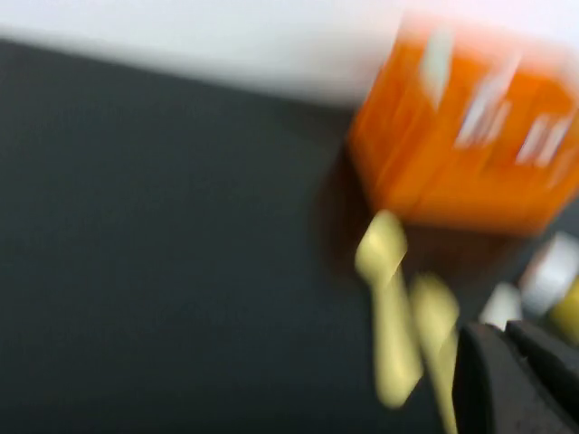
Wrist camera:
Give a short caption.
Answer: Blurry view of a dark tabletop with assorted objects
I want to know how far point (527,153) is from the camera. Report lengths in cm.
Answer: ~50.8 centimetres
Measured from the camera, is point (374,42) farther than the spoon @ (389,308)?
Answer: Yep
Is it the case that point (374,157) lies farther from the camera than point (130,363)?
Answer: Yep
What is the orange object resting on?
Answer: The orange object is resting on a dark, flat surface.
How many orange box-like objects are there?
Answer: One
